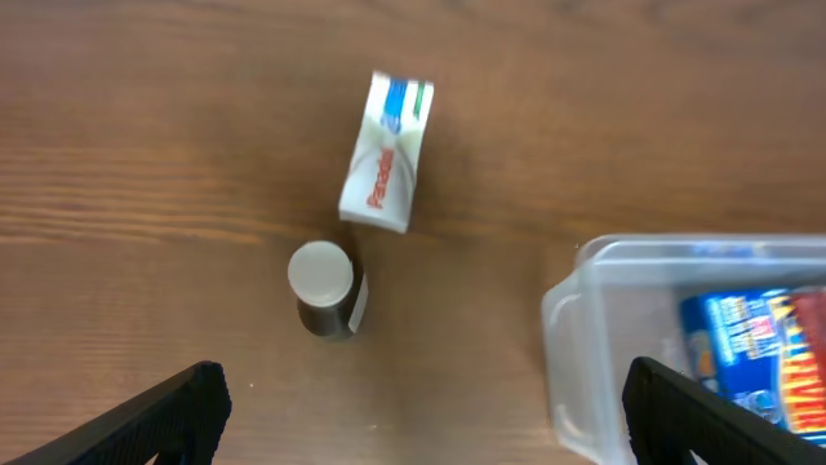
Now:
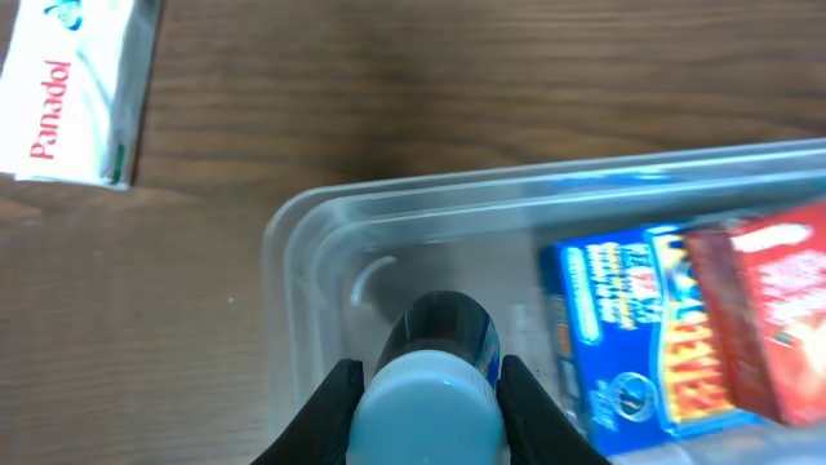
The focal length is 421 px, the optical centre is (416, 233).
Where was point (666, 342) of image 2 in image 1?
[782, 372]
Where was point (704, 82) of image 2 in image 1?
[783, 198]
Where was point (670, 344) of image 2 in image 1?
[785, 374]
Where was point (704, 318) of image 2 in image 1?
[809, 356]
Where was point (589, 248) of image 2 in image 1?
[721, 301]
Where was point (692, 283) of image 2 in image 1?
[798, 331]
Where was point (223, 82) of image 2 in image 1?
[463, 169]
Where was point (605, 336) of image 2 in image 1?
[739, 362]
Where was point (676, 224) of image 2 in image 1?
[783, 289]
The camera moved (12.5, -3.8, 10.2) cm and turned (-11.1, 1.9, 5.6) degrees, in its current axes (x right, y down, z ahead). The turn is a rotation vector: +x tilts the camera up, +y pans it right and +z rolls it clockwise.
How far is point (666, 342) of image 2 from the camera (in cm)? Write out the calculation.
Same point in image 1: (782, 372)
Lens distortion: small
With the camera's turn undone = (782, 372) rotated by (11.1, -1.9, -5.6) degrees = (753, 251)
Parallax in y = 251 - 342 = -91 px
Pixels from centre = 251 - 233 = 18 px
Depth = (focal length * move down - pixels from centre * move ahead) / parallax = (421 * (-3.8) - 18 * 10.2) / (-91) = (-1599.8 - 183.6) / (-91) = -1783.4 / (-91) = 19.6 cm
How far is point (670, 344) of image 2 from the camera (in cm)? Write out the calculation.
Same point in image 1: (785, 374)
Lens distortion: small
With the camera's turn undone = (785, 374) rotated by (11.1, -1.9, -5.6) degrees = (756, 252)
Parallax in y = 252 - 344 = -92 px
Pixels from centre = 252 - 233 = 19 px
Depth = (focal length * move down - pixels from centre * move ahead) / parallax = (421 * (-3.8) - 19 * 10.2) / (-92) = (-1599.8 - 193.8) / (-92) = -1793.6 / (-92) = 19.5 cm
